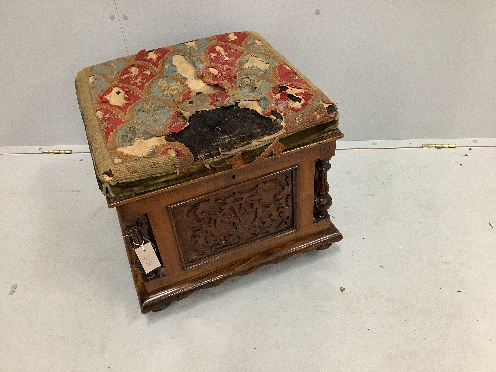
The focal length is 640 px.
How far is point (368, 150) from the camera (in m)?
1.582
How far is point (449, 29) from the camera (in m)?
1.402
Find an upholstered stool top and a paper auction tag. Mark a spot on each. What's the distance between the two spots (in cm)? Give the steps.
Upholstered stool top: at (195, 110), depth ≈ 112.9 cm
Paper auction tag: at (147, 257), depth ≈ 114.5 cm
Offset across the image ≈ 27.6 cm
Depth offset = 114.5 - 112.9 = 1.6 cm
Distance = √(offset across the image² + depth offset²) = √(27.6² + 1.6²) = 27.6 cm
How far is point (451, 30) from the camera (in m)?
1.403
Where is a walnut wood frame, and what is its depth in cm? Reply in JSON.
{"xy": [244, 249], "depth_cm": 124.2}
